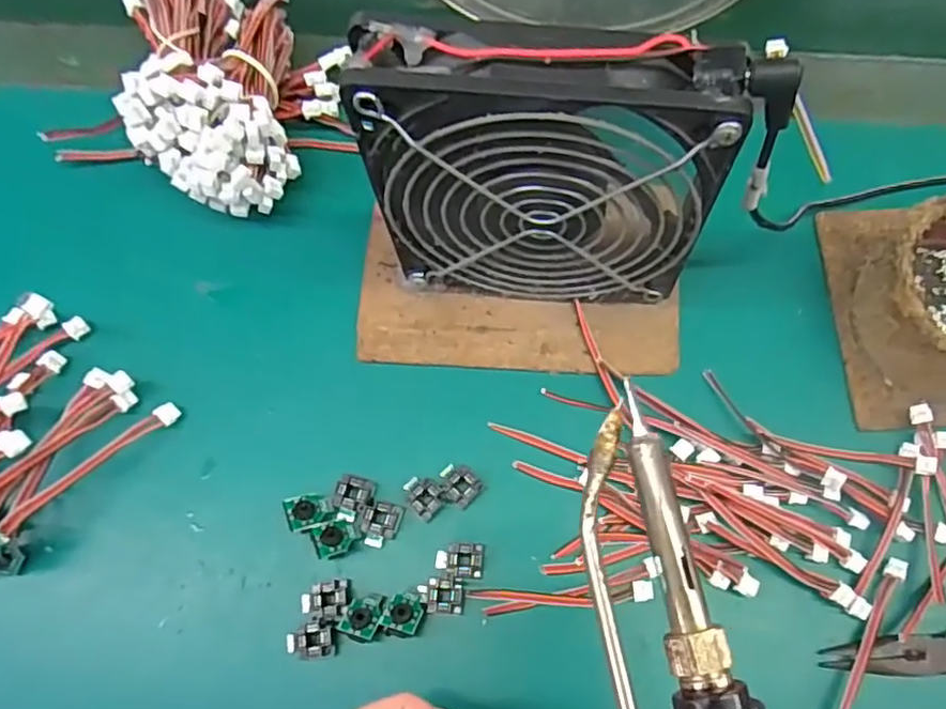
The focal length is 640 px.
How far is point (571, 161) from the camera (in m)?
0.223
